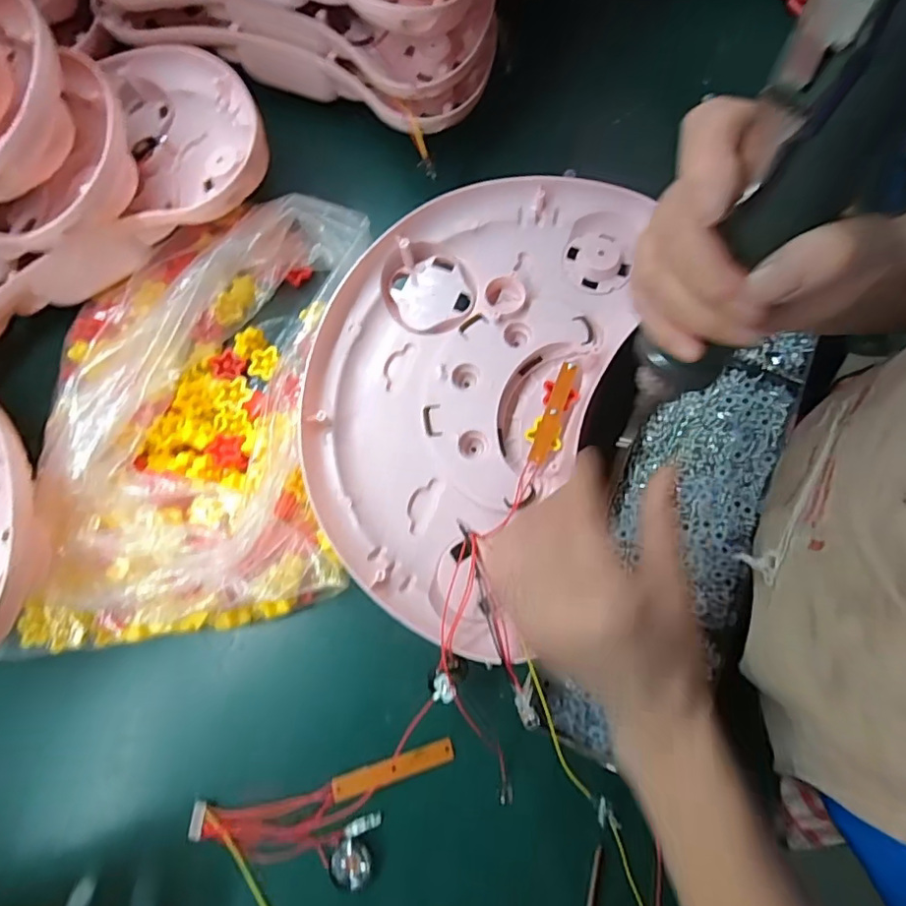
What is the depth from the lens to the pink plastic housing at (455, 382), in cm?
40.7
